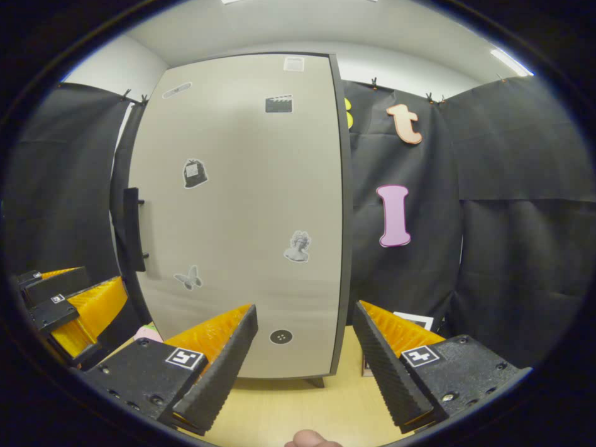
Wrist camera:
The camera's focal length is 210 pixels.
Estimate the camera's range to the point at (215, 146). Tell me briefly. The depth is 232 mm.
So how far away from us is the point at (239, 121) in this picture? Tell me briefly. Approximately 232 mm.
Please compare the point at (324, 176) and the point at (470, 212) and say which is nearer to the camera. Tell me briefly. The point at (324, 176) is in front.
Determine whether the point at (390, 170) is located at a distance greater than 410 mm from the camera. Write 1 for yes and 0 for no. 1
